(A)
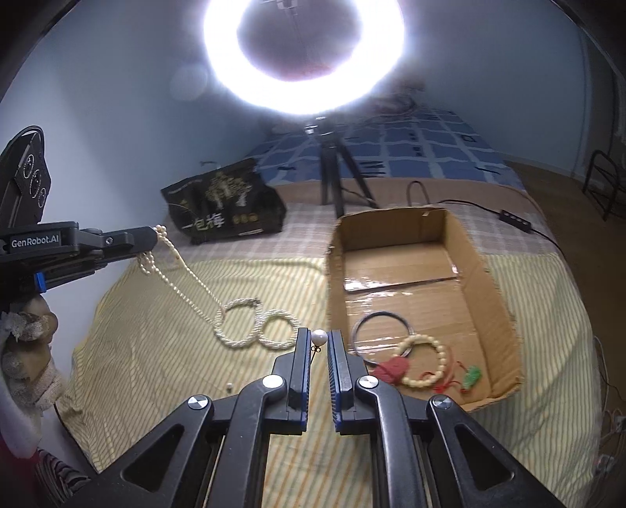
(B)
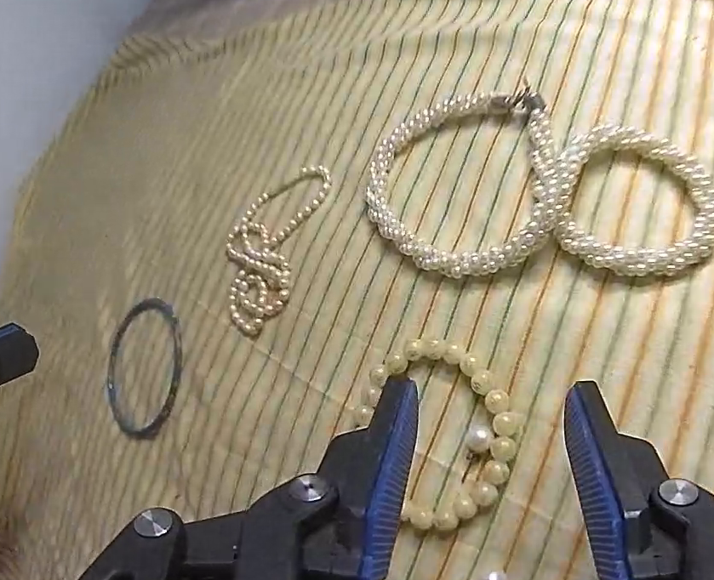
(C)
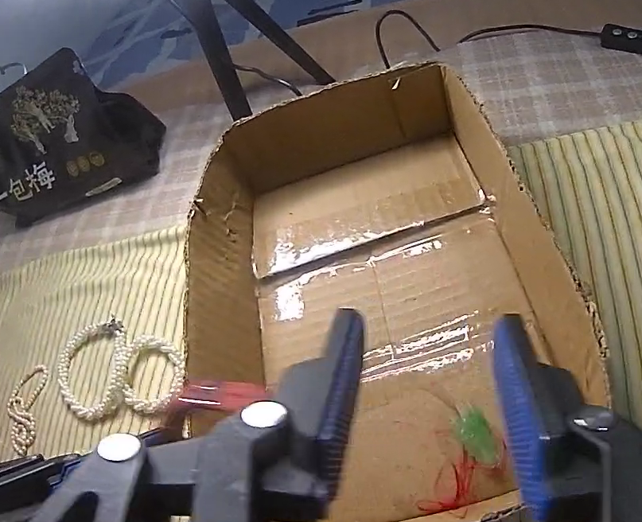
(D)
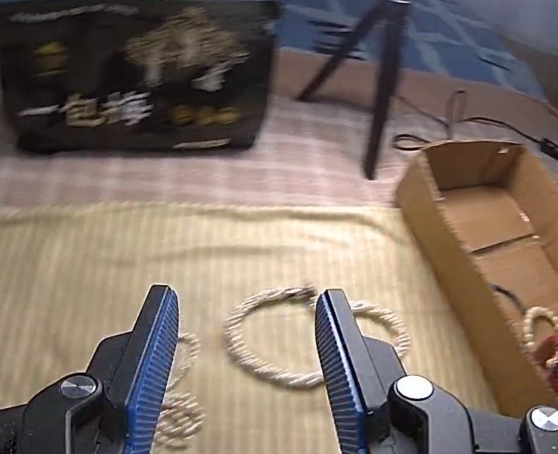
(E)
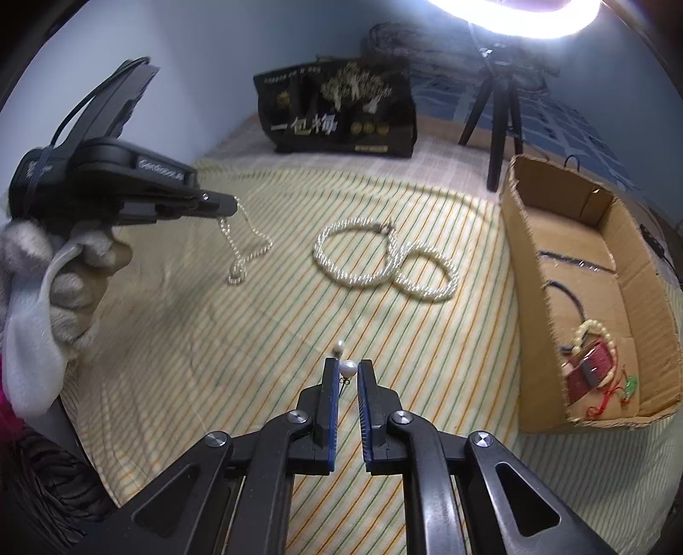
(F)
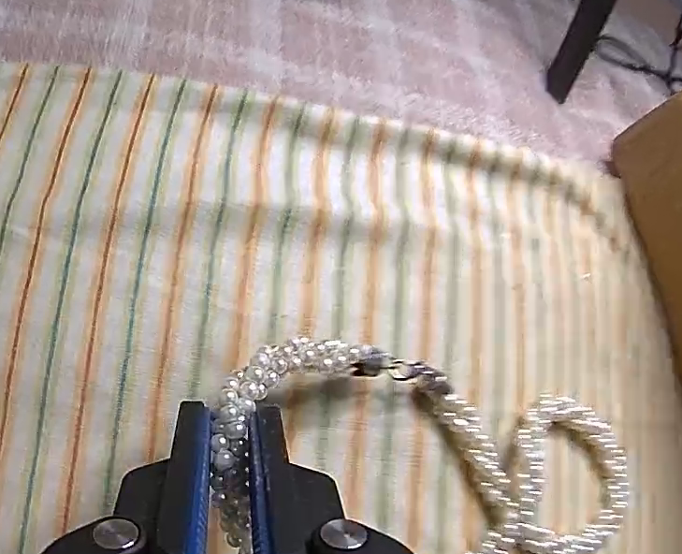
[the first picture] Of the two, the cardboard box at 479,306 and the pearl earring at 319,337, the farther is the cardboard box.
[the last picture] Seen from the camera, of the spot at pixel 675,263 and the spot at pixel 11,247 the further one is the spot at pixel 675,263.
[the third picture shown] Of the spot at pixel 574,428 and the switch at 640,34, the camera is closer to the spot at pixel 574,428.
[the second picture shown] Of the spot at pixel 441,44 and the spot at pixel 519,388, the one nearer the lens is the spot at pixel 519,388.
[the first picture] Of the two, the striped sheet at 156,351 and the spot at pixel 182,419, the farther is the striped sheet at 156,351.
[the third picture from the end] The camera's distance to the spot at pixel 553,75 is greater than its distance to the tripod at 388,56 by 128 centimetres.
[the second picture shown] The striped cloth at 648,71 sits 16 centimetres from the camera.
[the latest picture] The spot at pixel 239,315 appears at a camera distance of 15 centimetres.
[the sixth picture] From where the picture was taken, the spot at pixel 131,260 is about 14 centimetres away.
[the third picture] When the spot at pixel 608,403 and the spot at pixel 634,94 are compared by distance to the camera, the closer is the spot at pixel 608,403.
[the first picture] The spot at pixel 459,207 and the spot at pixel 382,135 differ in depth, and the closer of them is the spot at pixel 459,207.
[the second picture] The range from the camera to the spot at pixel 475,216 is 19 centimetres.
